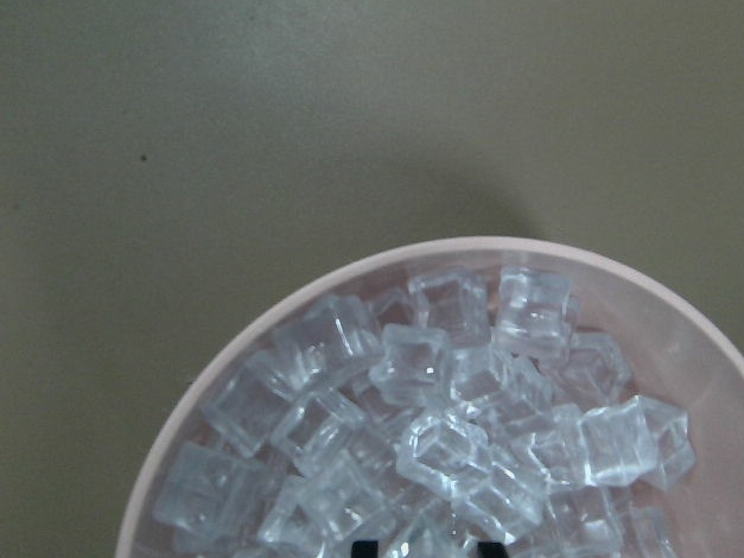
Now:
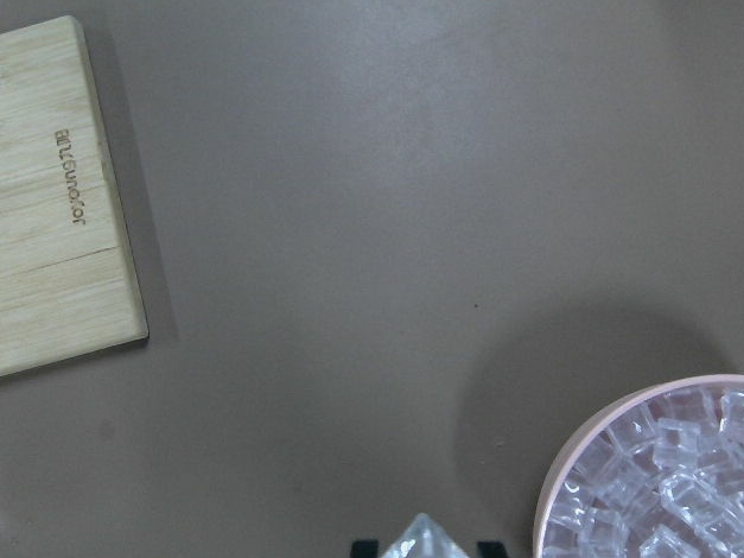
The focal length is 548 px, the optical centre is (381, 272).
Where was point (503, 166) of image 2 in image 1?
out of view
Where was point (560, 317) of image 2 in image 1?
[283, 176]
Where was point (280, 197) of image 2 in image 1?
out of view
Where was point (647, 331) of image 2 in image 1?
[417, 195]
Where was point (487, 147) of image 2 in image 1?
out of view
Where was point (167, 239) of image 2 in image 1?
out of view
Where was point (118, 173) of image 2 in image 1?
out of view
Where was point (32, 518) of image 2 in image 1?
out of view
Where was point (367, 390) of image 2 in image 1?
out of view
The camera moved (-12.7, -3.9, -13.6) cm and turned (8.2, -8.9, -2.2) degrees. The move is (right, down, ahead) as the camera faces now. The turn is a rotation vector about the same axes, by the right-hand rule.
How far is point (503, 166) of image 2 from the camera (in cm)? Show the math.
Match in image 1: out of view, so can't triangulate
Estimated depth ≈ 39.0 cm
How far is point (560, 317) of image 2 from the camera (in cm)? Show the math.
Match in image 1: (283, 176)
Lens distortion: small
Without the rotation = (283, 176) rotated by (-8.2, 8.9, 2.2) degrees = (372, 254)
Disparity in x = 372 - 560 = -188 px
Pixels from centre = 372 - 381 = -9 px
Depth = (focal length * move right - pixels from centre * move ahead) / disparity = (548 * (-12.7) - (-9) * (-13.6)) / (-188) = (-6959.6 - 122.4) / (-188) = -7082 / (-188) = 37.7 cm
